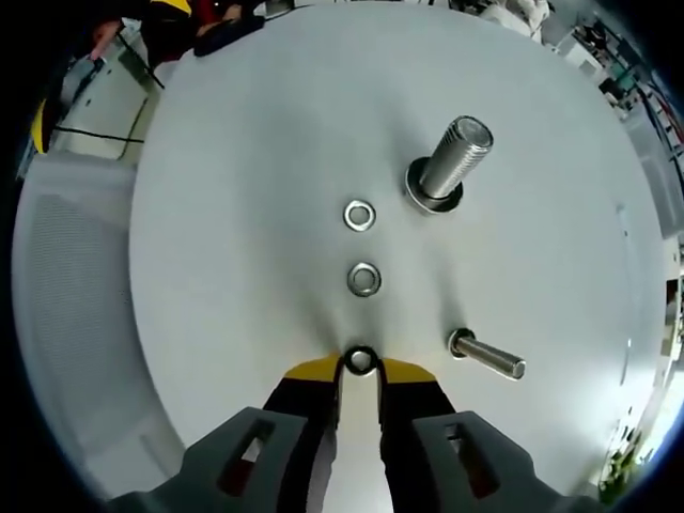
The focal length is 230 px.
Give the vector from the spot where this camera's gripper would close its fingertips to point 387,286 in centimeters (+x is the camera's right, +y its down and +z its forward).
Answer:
(1.7, -4.8, 0.3)

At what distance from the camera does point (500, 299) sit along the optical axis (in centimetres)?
12.7

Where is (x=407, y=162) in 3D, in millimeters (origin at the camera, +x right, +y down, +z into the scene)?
(38, -66, 137)

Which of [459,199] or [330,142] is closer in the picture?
[459,199]

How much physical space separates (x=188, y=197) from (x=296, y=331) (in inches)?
5.10

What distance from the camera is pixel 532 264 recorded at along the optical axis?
0.13 metres

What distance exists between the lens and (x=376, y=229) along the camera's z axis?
0.432 ft

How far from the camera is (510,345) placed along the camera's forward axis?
0.12 metres

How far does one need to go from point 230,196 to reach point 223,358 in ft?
0.36

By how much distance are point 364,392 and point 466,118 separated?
0.499ft

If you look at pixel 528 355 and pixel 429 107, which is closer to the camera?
pixel 528 355

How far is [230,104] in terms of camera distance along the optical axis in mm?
146

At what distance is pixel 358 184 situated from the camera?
0.14 meters

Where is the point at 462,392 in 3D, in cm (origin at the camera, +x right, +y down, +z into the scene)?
(7.5, 8.7, 12.0)

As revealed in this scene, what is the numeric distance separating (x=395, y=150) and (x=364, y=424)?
18.3cm

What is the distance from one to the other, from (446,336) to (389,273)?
5.3 centimetres

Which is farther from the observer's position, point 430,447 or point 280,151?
point 280,151

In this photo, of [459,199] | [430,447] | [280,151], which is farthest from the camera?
[280,151]

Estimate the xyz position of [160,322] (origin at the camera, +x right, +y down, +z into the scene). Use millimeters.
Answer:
(-148, 47, 127)

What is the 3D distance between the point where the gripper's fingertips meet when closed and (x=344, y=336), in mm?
21

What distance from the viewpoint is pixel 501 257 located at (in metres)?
0.13

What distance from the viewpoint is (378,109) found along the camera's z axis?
0.14 metres

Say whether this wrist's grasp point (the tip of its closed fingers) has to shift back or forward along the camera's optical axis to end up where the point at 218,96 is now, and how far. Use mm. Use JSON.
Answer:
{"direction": "forward", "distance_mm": 23}

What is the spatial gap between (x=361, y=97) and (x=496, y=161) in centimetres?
11.7

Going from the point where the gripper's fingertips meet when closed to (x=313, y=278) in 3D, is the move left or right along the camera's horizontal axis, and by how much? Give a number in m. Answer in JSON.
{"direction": "left", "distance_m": 0.025}

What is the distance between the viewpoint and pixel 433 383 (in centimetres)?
8.2

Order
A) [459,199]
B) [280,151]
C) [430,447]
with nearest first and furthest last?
1. [430,447]
2. [459,199]
3. [280,151]
